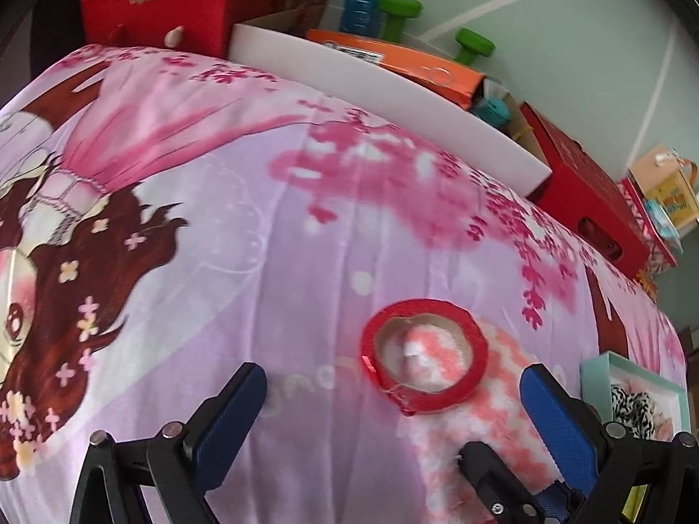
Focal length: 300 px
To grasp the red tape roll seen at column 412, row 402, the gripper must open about 5.2 cm.
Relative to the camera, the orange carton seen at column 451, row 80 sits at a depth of 25.5 cm.
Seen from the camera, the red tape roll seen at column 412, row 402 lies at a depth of 11.6 cm.
